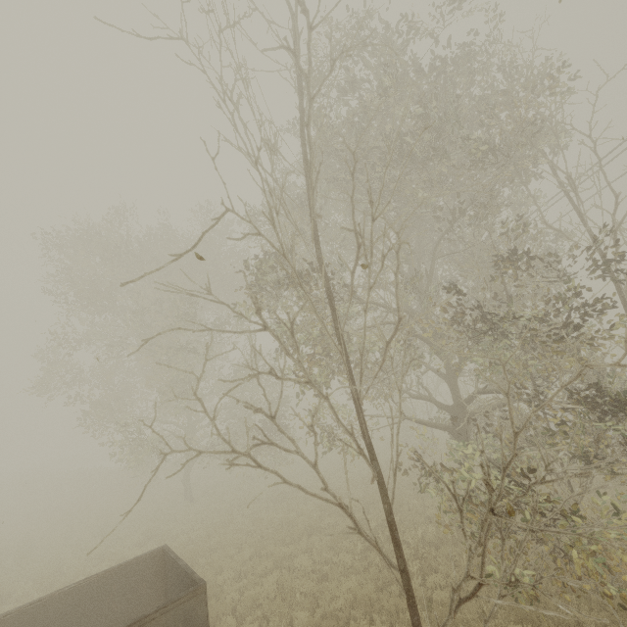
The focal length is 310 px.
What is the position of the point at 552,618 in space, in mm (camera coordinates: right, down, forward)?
(5047, 6457, 6633)

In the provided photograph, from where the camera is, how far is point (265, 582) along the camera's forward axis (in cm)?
948

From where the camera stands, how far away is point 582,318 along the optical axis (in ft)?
20.5

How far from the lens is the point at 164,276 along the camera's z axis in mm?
16297

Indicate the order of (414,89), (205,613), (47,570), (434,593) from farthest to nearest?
(47,570)
(414,89)
(434,593)
(205,613)

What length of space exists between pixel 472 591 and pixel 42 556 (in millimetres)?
20239

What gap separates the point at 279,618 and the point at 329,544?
312 centimetres

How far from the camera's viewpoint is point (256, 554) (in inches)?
466

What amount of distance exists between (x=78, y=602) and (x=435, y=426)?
1058 cm

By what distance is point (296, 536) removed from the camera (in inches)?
466

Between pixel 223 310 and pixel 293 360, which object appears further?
pixel 223 310

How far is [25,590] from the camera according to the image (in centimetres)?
1148

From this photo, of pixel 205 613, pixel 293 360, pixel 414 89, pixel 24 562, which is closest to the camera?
pixel 293 360

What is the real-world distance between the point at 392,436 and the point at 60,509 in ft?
88.9

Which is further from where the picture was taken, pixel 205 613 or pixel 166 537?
pixel 166 537

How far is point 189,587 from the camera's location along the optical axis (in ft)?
20.8

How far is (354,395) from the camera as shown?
531cm

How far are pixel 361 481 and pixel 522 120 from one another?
16.7 meters

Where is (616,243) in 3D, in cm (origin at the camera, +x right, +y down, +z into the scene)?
(624, -144, 645)

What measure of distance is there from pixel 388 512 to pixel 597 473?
10.9 ft

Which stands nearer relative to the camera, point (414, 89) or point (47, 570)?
point (414, 89)

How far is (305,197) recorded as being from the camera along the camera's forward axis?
477 inches
